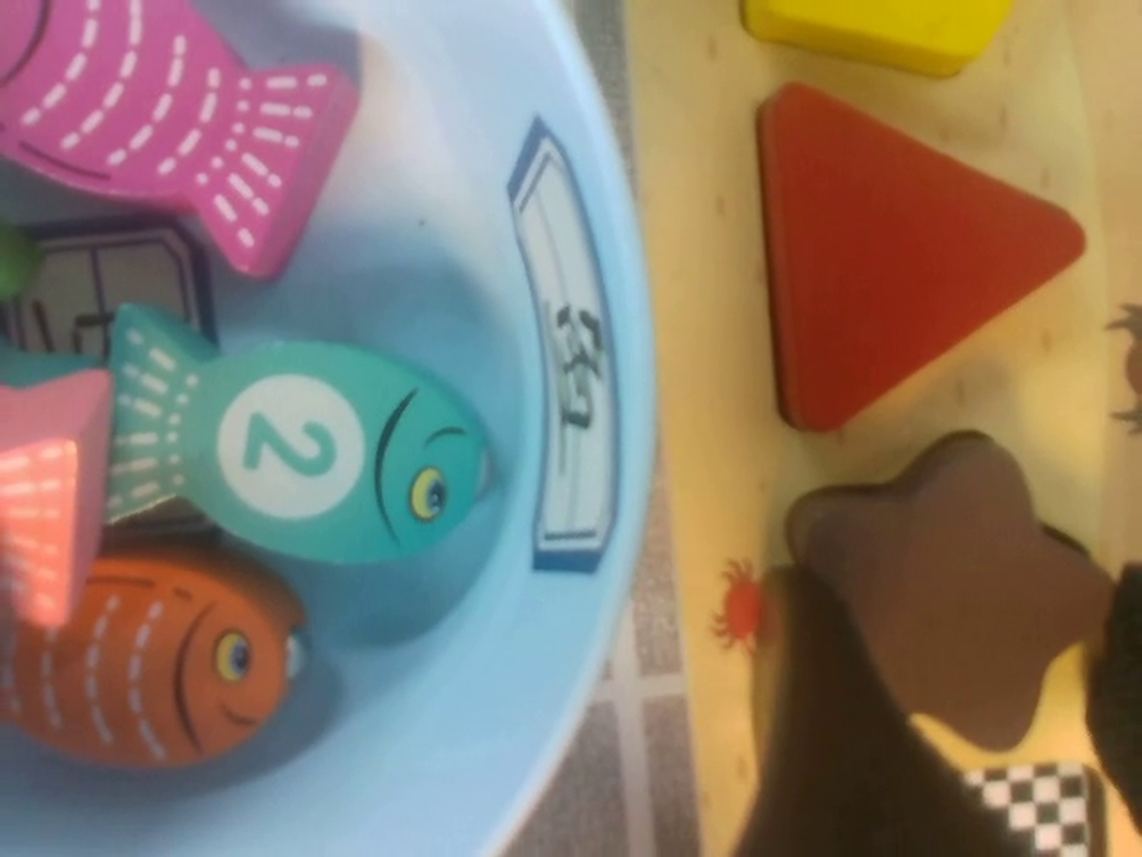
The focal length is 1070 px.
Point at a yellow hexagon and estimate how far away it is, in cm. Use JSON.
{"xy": [877, 29], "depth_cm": 10.9}
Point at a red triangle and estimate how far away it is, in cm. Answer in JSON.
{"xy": [877, 252], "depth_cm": 11.3}
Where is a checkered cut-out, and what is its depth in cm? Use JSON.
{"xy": [1034, 807], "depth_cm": 12.8}
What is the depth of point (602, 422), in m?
0.088
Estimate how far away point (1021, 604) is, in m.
0.115
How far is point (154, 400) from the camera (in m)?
0.110
